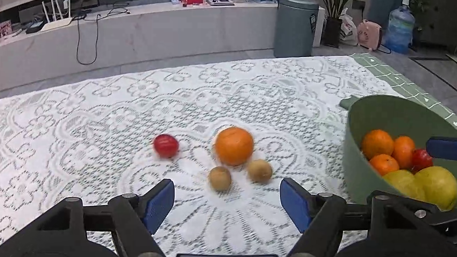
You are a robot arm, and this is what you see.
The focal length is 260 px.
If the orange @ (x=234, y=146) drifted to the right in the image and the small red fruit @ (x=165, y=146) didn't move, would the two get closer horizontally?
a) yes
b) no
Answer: b)
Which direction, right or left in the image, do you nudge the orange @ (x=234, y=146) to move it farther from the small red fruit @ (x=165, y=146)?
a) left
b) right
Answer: b)
